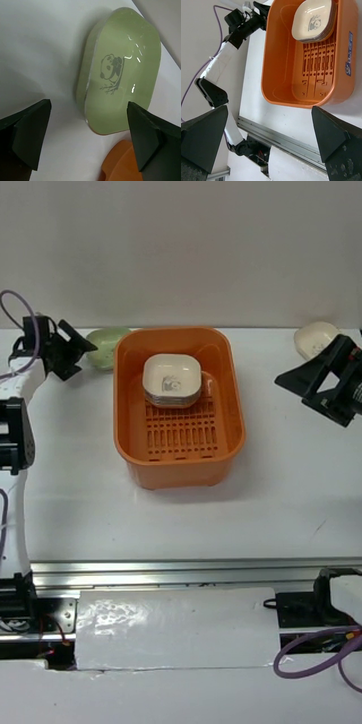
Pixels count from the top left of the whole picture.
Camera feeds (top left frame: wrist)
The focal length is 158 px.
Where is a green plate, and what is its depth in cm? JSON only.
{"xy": [120, 87], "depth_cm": 23.5}
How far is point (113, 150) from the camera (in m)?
0.26
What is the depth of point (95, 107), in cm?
20.4
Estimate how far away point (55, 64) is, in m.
0.15
